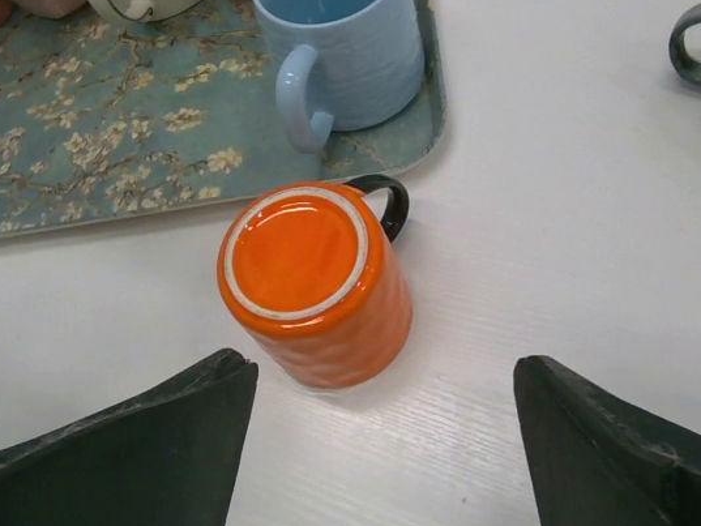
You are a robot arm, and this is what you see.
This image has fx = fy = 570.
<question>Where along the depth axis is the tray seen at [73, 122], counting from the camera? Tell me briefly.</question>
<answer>The camera is separated from the tray by 42.8 cm.</answer>
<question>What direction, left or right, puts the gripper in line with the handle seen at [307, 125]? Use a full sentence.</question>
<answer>In the photo, the handle seen at [307, 125] is found to the left of the gripper.</answer>
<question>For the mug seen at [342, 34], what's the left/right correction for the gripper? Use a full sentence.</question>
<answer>To line the gripper up with the mug seen at [342, 34], it needs to move 2.7 cm to the left.</answer>
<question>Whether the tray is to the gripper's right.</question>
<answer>No</answer>
